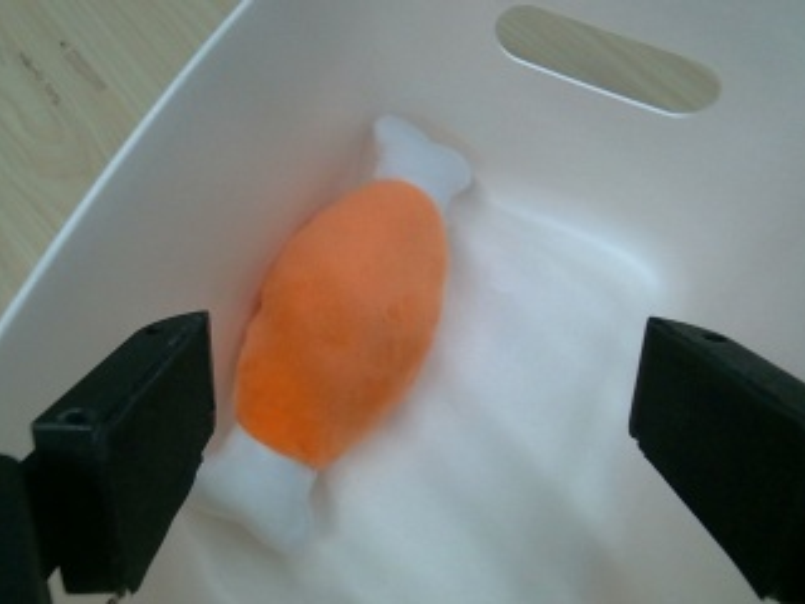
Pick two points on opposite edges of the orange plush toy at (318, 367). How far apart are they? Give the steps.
True size ≈ 18.7 cm
Opposite edges: (238, 519), (437, 146)
Apparent size = sqrt((437 - 238)^2 + (519 - 146)^2) = 423 px
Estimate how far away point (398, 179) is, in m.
0.252
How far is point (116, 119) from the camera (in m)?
0.321
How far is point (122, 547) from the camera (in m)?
0.067
